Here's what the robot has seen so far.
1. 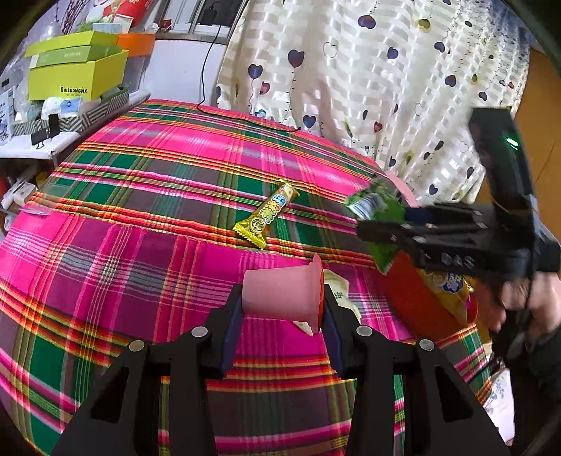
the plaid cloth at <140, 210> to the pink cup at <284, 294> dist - 19 centimetres
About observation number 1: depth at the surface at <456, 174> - 71 centimetres
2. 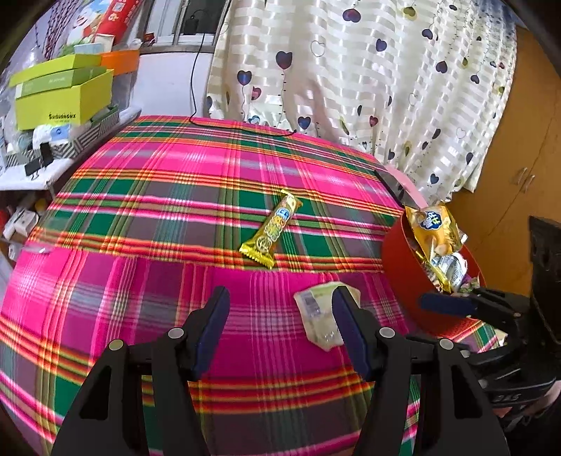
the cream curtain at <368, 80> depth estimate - 54 centimetres
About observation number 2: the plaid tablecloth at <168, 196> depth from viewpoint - 25 centimetres
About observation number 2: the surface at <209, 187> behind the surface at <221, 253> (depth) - 7 centimetres
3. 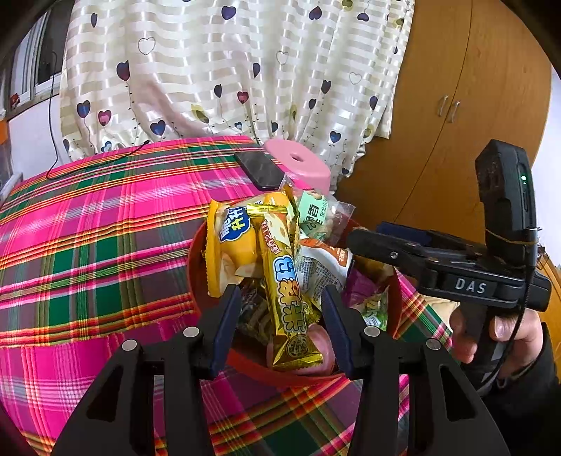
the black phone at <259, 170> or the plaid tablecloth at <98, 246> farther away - the black phone
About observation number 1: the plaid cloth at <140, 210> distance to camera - 20 centimetres
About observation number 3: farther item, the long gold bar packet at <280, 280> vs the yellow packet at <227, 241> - the yellow packet
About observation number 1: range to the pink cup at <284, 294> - 10 centimetres
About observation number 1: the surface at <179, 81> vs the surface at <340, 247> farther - the surface at <179, 81>
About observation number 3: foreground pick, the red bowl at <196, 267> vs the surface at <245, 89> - the red bowl at <196, 267>
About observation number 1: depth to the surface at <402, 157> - 77 centimetres
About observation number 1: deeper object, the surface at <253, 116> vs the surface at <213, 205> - the surface at <253, 116>
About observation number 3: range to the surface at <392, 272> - 20 centimetres
